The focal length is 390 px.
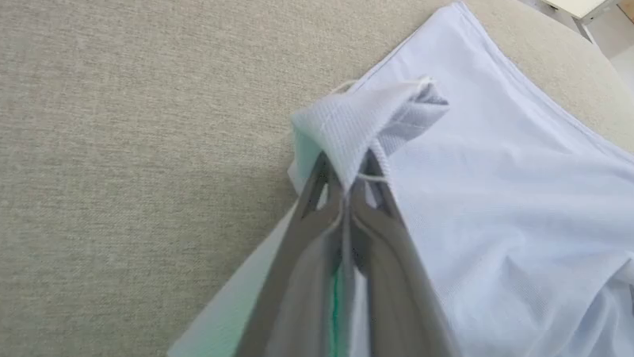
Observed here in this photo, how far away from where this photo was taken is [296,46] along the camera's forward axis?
0.800 ft

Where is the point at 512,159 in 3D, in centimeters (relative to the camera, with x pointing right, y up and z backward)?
(15.8, 1.6, -30.5)

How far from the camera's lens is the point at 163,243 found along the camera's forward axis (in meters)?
0.174

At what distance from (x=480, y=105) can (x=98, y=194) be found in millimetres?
289

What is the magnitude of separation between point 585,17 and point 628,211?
5.321ft

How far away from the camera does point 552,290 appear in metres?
0.258

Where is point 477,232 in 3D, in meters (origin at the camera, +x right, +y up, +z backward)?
(0.107, -0.036, -0.256)

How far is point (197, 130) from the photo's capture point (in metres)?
0.194

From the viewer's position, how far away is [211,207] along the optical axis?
0.187m

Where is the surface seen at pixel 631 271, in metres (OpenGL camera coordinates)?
(0.241, -0.072, -0.290)

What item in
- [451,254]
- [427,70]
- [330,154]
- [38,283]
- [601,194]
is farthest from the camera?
[601,194]

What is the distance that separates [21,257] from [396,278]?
0.149 meters

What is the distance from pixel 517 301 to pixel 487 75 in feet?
0.643

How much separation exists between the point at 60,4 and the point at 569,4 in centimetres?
179.2

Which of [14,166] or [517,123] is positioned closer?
[14,166]

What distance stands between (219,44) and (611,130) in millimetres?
488

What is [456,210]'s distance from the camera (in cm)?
25.5

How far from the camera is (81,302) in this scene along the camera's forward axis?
155 mm

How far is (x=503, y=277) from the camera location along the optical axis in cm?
25.4

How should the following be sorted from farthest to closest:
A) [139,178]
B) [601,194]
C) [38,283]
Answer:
1. [601,194]
2. [139,178]
3. [38,283]

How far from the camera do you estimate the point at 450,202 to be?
25.6 cm

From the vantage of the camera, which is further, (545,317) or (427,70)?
(427,70)

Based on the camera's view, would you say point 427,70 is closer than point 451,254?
No
